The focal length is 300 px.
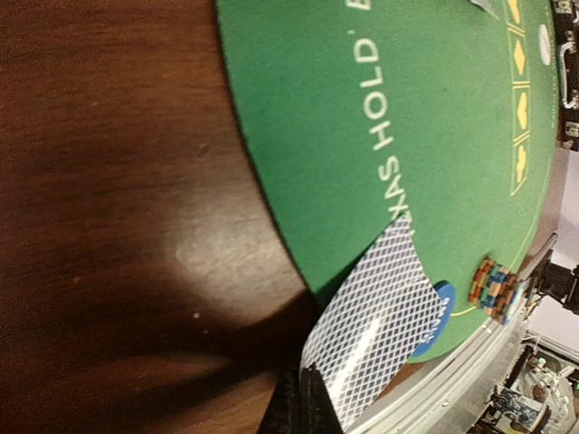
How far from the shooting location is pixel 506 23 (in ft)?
0.487

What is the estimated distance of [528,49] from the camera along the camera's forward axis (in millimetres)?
187

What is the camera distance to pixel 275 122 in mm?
75

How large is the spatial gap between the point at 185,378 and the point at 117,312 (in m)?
0.032

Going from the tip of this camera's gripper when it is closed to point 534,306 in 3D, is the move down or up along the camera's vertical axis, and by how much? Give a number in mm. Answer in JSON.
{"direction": "down", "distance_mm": 120}

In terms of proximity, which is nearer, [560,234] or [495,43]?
[495,43]

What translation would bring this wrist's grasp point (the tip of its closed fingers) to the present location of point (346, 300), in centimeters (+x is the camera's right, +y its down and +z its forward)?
(1.7, -2.5, 1.4)

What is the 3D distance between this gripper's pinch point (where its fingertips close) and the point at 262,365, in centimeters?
1.5

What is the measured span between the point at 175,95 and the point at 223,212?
1.25 inches

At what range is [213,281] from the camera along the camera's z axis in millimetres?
80

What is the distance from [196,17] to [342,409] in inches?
5.51

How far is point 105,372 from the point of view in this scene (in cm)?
6.6

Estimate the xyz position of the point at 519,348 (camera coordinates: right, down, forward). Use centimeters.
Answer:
(63.7, 35.2, 66.8)

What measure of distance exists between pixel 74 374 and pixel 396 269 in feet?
0.392

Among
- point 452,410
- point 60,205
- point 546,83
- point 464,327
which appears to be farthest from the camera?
point 452,410

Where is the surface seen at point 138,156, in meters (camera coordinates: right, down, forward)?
(-0.036, -0.015, 0.061)

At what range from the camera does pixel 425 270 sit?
14.4 centimetres

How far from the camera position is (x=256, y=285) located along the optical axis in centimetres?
8.9

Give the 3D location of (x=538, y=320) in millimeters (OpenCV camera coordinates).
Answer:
(645, 253, 614)

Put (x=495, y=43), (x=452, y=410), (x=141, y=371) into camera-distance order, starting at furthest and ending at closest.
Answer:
1. (x=452, y=410)
2. (x=495, y=43)
3. (x=141, y=371)

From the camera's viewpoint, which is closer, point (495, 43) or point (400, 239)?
point (400, 239)

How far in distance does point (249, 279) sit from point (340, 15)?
84 millimetres

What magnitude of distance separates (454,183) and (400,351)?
0.283ft

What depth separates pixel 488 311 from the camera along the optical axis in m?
0.191

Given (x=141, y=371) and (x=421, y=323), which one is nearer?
(x=141, y=371)

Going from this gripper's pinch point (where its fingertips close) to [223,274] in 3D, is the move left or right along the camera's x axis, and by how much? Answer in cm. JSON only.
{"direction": "left", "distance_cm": 2.1}

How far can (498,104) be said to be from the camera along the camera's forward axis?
15.7 centimetres
